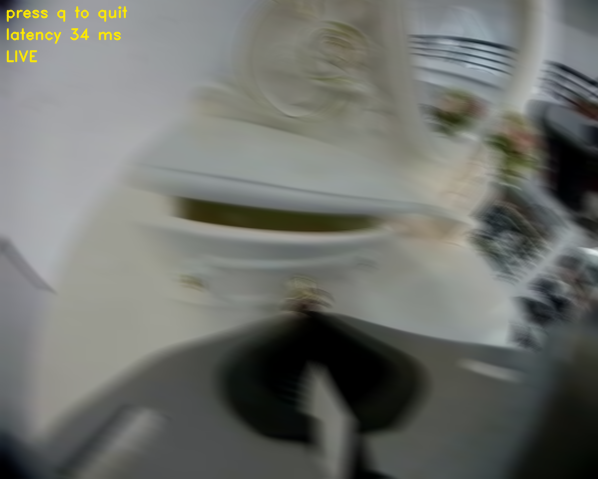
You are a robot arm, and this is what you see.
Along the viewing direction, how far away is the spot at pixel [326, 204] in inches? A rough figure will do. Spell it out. Three inches
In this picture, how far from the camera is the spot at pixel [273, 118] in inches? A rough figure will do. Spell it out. Six inches
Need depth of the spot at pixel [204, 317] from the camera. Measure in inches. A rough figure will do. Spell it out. Five inches
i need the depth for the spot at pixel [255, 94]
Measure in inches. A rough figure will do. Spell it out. Five inches
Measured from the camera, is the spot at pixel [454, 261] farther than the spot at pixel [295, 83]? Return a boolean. True
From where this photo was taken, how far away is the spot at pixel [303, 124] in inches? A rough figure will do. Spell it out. Seven inches
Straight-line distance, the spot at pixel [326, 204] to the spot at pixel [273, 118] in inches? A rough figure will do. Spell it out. Five inches
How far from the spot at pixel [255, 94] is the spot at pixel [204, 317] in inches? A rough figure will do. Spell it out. Eight inches
